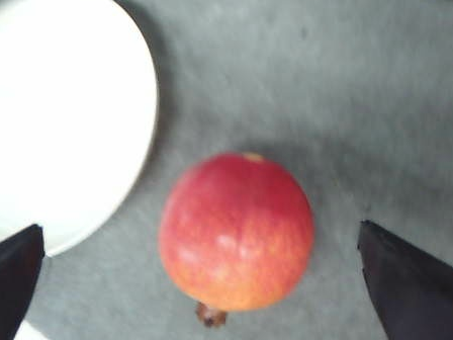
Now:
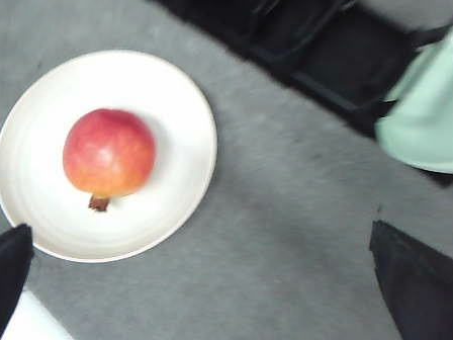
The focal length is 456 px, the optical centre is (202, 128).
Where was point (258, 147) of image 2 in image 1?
[221, 49]
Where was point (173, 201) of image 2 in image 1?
[129, 154]
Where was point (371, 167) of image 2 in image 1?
[384, 19]
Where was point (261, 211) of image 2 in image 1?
[243, 133]
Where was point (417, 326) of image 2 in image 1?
on the gripper
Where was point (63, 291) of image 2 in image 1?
[37, 296]
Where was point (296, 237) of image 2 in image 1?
[297, 152]
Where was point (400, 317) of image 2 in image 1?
on the gripper
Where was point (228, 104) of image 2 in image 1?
[173, 10]
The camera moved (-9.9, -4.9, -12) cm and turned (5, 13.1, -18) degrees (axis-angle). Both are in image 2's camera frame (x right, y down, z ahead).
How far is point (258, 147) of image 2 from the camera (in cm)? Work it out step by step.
Same point in image 1: (221, 49)
Lens distortion: small
With the camera's turn undone = (221, 49) rotated by (-5, -13.1, 18) degrees = (135, 82)
Parallax in x = 135 - 258 = -123 px
Pixels from centre = 135 - 202 = -67 px
Depth = (focal length * move right - pixels from centre * move ahead) / parallax = (456 * (-9.9) - (-67) * (-12)) / (-123) = (-4514.4 - 804) / (-123) = -5318.4 / (-123) = 43.2 cm
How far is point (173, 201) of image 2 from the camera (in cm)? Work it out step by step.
Same point in image 1: (129, 154)
Lens distortion: small
With the camera's turn undone = (129, 154) rotated by (-5, -13.1, 18) degrees = (5, 154)
Parallax in x = 5 - 173 = -168 px
Pixels from centre = 5 - 202 = -197 px
Depth = (focal length * move right - pixels from centre * move ahead) / parallax = (456 * (-9.9) - (-197) * (-12)) / (-168) = (-4514.4 - 2364) / (-168) = -6878.4 / (-168) = 40.9 cm
